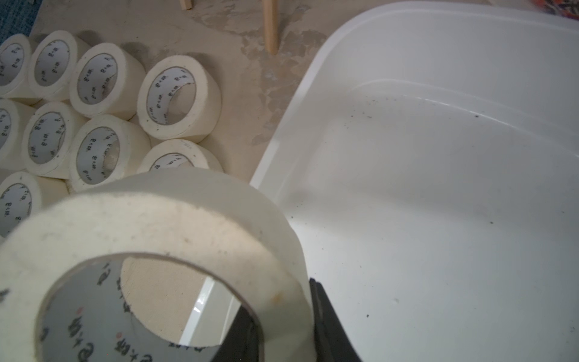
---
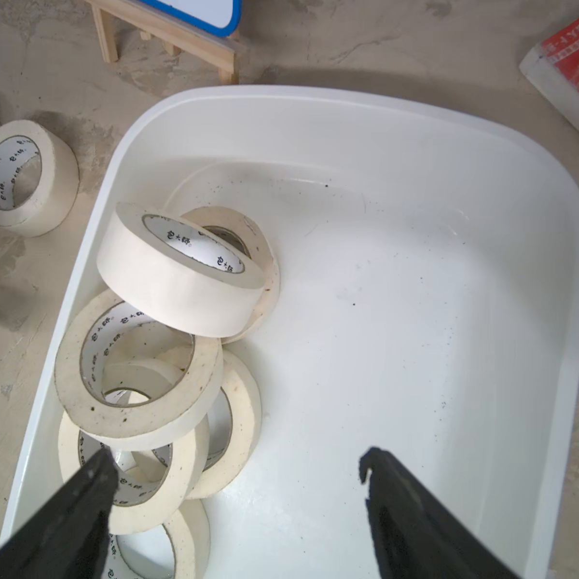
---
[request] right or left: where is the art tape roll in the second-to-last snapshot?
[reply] Left.
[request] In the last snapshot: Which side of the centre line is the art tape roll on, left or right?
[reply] Left.
